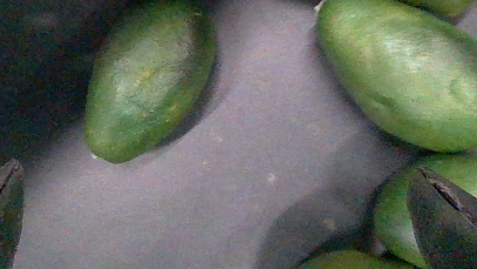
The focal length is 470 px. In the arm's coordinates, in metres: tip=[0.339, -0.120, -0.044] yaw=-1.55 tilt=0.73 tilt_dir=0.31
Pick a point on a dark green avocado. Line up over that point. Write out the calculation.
Dark green avocado: at (149, 76)
Where the gripper would land: (265, 166)
Offset right in the image ≈ -0.050 m
Offset up in the image ≈ 0.043 m
Image right, in the arm's axes = (cos(yaw), sin(yaw)) = (cos(-1.55), sin(-1.55)) = (0.021, -1.000)
Image up, in the arm's axes = (-sin(yaw), cos(yaw)) = (1.000, 0.021)
Move = offset right · image right + offset up · image up = -0.050 · (0.021, -1.000) + 0.043 · (1.000, 0.021) = (0.042, 0.051) m
Goal = tip + move = (0.339, -0.120) + (0.042, 0.051) = (0.381, -0.069) m
Distance to move = √(0.042² + 0.051²) = 0.066 m
Lined up before moving (within 0.02 m)? 0.066 ≥ 0.02, so no
